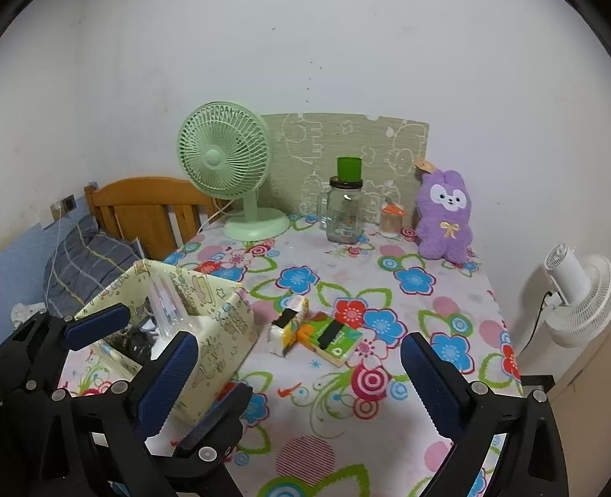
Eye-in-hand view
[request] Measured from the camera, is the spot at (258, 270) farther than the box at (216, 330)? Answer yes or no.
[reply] yes
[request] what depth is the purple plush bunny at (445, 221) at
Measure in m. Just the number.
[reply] 0.471
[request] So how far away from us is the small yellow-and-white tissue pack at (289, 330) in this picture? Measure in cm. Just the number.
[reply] 28.4
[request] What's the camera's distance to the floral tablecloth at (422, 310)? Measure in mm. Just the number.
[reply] 366
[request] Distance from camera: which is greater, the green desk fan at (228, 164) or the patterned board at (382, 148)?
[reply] patterned board
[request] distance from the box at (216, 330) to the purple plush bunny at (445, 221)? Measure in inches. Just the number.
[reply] 18.8
